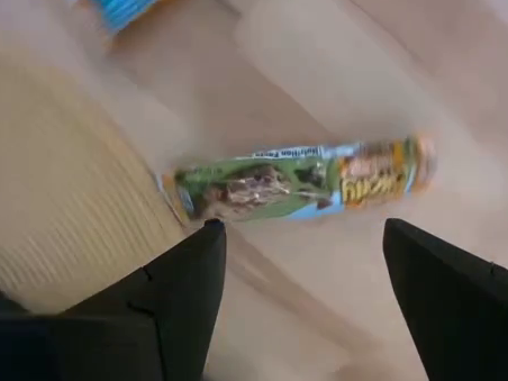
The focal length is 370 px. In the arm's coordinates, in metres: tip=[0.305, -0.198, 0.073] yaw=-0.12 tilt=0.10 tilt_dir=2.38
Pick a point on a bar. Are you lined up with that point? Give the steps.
Bar: at (304, 184)
Going straight down, the gripper lands at: (312, 179)
Offset right in the picture ≈ -0.004 m
Offset up in the picture ≈ -0.002 m
Picture right, in the arm's axes = (cos(yaw), sin(yaw)) = (cos(-0.12), sin(-0.12)) = (0.993, -0.120)
Picture up, in the arm's axes = (-sin(yaw), cos(yaw)) = (0.120, 0.993)
Move = offset right × picture right + offset up × picture up = -0.004 × (0.993, -0.120) + (-0.002) × (0.120, 0.993) = (-0.004, -0.002) m
New position = tip + move = (0.305, -0.198) + (-0.004, -0.002) = (0.301, -0.200) m
Length of the move = √((-0.004)² + (-0.002)²) = 0.004 m
Lined up (within 0.02 m)? 0.004 < 0.02, so yes
